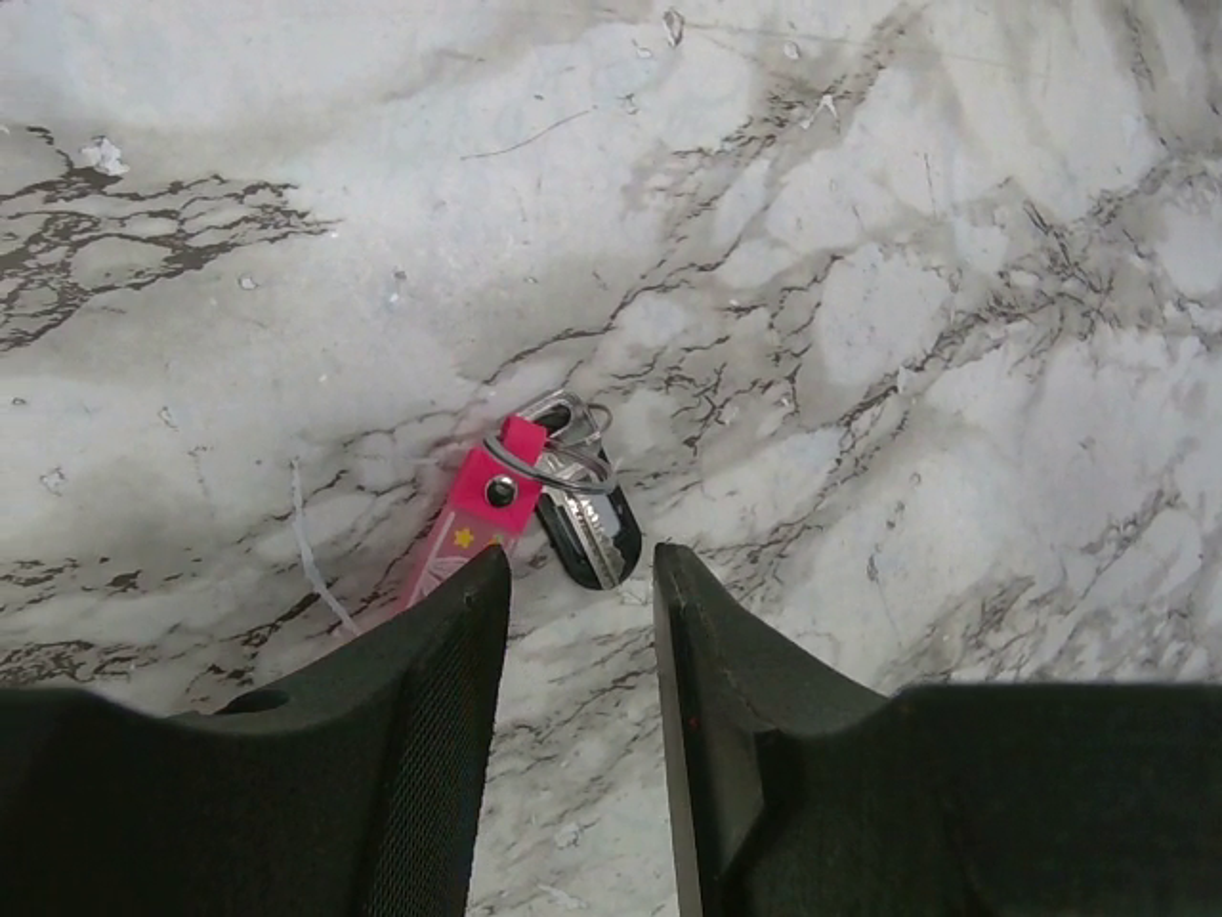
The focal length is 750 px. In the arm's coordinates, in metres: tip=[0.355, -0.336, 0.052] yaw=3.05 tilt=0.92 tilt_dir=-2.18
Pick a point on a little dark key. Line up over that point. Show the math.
Little dark key: at (585, 539)
Where the gripper would land: (524, 540)
Gap right in the picture: about 0.020 m
Gap up in the picture: about -0.003 m
Picture right, in the arm's axes = (cos(yaw), sin(yaw)) = (cos(3.05), sin(3.05)) = (-0.996, 0.091)
Picture up, in the arm's axes = (-sin(yaw), cos(yaw)) = (-0.091, -0.996)
Move = gap right * picture right + gap up * picture up = 0.020 * (-0.996, 0.091) + (-0.003) * (-0.091, -0.996) = (-0.020, 0.005) m
New position = tip + move = (0.355, -0.336) + (-0.020, 0.005) = (0.335, -0.331) m
Distance to move = sqrt((-0.020)^2 + 0.005^2) = 0.021 m
Lined up before moving (within 0.02 m)? 0.021 >= 0.02, so no
